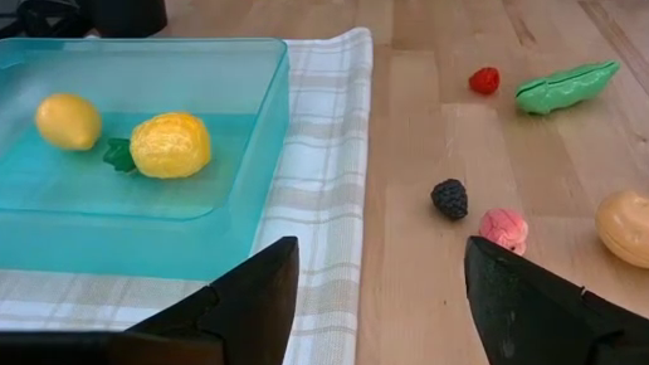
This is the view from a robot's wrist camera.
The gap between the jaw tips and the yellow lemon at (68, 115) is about 0.306 m.
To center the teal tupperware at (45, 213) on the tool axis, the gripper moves 0.160 m left and 0.026 m down.
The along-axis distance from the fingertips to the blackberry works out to 0.151 m.
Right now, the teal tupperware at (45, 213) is 0.184 m from the gripper tips.
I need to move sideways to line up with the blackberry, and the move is 0.055 m right.
